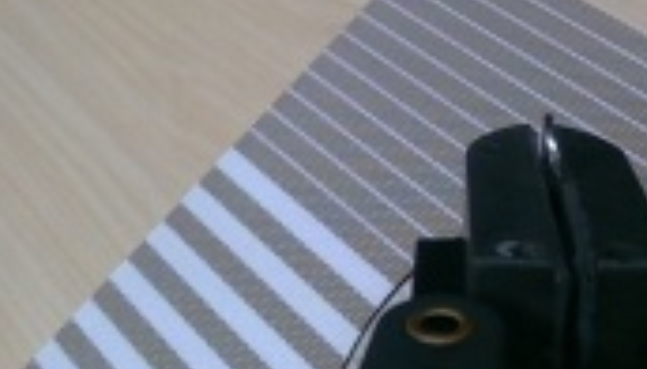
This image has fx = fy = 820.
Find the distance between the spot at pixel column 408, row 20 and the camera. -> 15.3in, roughly.
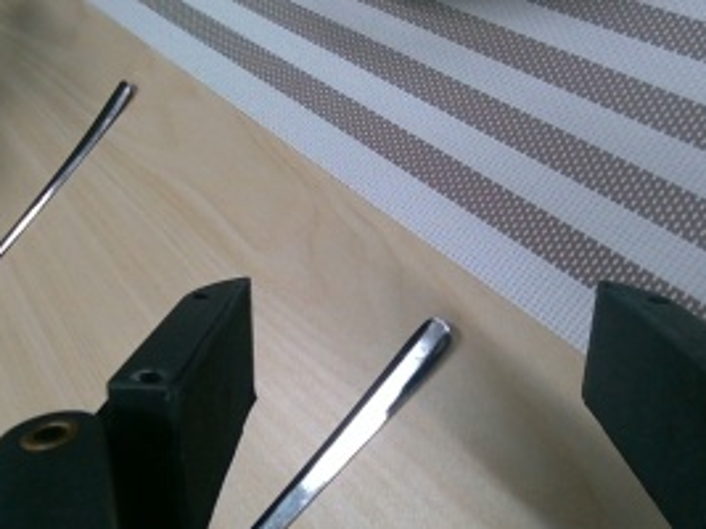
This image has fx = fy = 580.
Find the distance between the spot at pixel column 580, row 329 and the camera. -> 5.6in, roughly.
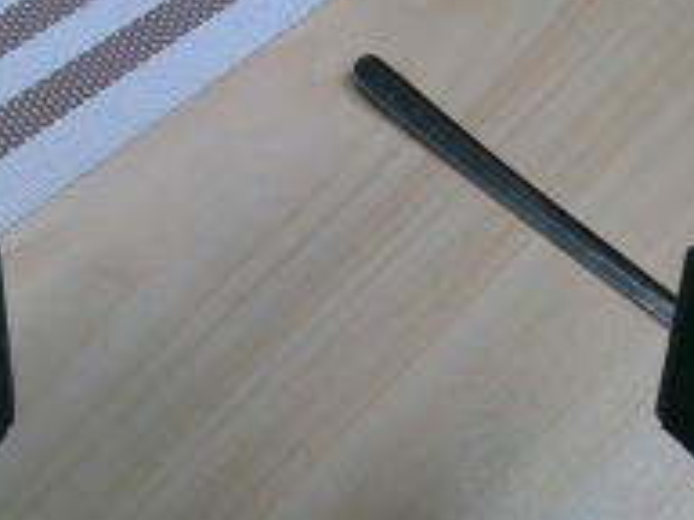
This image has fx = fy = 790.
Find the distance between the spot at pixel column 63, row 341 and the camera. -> 5.6in, roughly.
